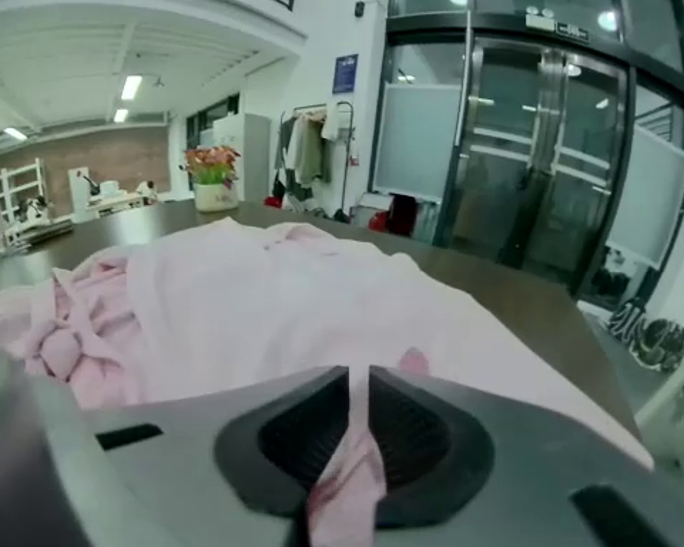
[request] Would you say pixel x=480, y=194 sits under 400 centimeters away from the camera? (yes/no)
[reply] yes
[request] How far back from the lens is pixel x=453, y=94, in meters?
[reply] Approximately 1.573 meters.
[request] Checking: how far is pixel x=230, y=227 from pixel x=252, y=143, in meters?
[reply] Roughly 2.938 meters in a straight line.
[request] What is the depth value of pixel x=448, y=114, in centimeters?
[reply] It's about 169.0 centimeters away.
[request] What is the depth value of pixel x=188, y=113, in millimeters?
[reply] 4256 millimeters or so.
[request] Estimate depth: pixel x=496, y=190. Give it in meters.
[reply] It's about 1.686 meters away.
